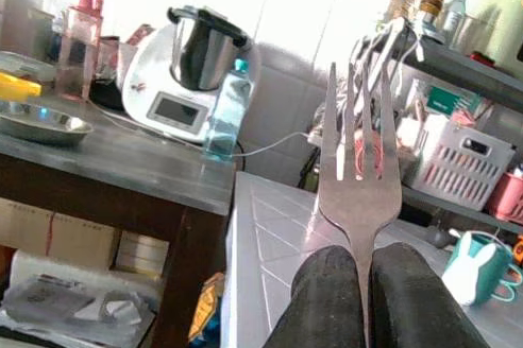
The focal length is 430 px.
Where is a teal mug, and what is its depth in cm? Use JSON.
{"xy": [481, 261], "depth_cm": 61.3}
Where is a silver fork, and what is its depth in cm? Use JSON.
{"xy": [360, 203], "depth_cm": 11.8}
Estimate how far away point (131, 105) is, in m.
1.02
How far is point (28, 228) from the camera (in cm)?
113.1
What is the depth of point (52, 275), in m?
1.16
